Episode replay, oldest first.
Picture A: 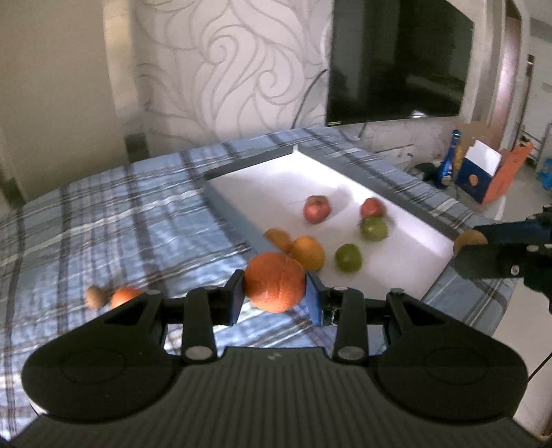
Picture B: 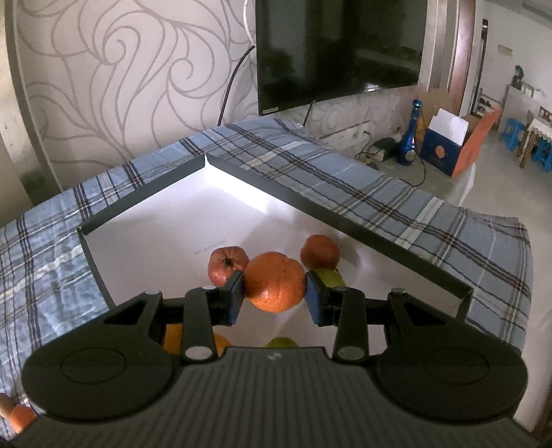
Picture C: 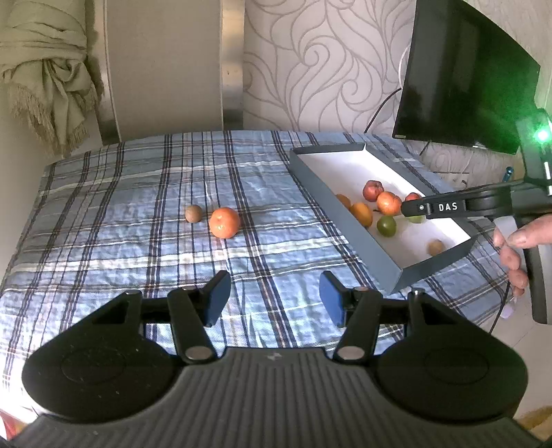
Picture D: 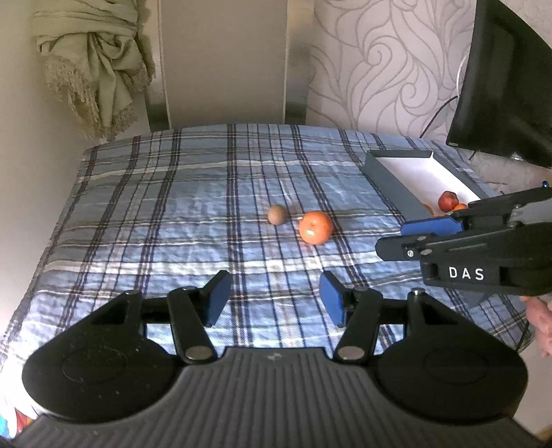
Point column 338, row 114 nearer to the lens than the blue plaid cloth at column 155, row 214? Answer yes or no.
no
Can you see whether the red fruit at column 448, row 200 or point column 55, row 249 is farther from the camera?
red fruit at column 448, row 200
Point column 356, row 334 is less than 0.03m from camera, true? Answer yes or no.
no
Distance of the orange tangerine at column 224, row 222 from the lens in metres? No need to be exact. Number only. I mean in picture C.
0.31
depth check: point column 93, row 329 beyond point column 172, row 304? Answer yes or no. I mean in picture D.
no
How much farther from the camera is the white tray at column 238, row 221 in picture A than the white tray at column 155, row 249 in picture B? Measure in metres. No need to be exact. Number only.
0.05
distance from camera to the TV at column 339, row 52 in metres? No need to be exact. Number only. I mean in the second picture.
0.58
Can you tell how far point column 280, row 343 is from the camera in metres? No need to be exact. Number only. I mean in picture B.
0.14
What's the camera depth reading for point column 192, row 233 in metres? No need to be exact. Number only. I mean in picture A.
0.31
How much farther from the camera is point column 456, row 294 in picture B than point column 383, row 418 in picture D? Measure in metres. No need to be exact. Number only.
0.11
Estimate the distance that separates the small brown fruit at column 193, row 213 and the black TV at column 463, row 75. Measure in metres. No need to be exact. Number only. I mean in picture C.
0.91
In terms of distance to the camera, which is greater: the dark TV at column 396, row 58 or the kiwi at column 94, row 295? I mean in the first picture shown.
dark TV
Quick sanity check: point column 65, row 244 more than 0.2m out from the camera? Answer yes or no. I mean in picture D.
yes
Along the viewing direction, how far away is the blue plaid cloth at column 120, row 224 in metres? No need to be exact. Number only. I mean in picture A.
0.32
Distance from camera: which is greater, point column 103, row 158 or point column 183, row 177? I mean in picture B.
point column 103, row 158
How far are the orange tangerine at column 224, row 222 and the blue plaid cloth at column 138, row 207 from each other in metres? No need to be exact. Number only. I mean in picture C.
0.16
